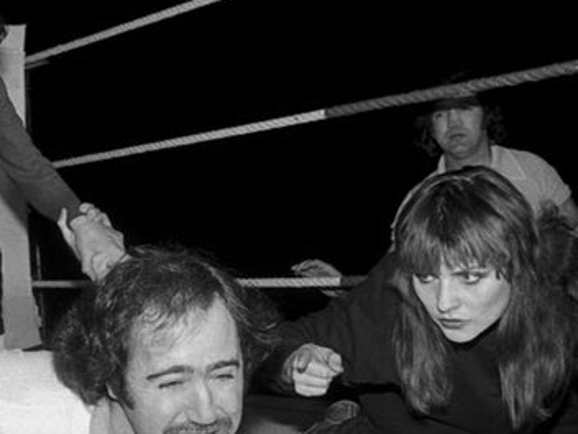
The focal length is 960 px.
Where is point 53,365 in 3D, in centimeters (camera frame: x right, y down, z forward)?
(-25, 16, 101)

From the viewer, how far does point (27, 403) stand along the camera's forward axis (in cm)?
95

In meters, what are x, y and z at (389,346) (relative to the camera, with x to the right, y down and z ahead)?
(0.14, 0.18, 1.32)

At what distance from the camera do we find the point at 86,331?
3.18 ft

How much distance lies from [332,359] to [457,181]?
28 cm

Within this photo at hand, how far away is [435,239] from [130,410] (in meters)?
0.45

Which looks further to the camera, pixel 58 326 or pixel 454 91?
pixel 454 91

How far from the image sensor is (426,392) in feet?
4.20

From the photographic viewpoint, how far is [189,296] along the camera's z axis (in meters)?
0.93

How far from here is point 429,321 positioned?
1.28m

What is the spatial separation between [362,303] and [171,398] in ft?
1.75

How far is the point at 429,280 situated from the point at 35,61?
57.2 inches

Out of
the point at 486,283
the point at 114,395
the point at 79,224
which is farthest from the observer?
the point at 79,224

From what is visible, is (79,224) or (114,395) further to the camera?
(79,224)

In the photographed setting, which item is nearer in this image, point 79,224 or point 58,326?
point 58,326

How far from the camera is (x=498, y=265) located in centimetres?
116

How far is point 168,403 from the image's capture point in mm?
887

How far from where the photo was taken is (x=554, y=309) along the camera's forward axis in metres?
1.19

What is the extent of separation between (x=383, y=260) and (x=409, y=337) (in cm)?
14

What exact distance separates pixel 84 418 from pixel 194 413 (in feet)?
0.47

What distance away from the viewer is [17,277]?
7.57ft

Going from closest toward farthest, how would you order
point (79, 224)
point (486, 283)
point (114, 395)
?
1. point (114, 395)
2. point (486, 283)
3. point (79, 224)

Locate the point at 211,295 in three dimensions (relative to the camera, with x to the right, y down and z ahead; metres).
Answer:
(-0.08, 0.08, 0.94)
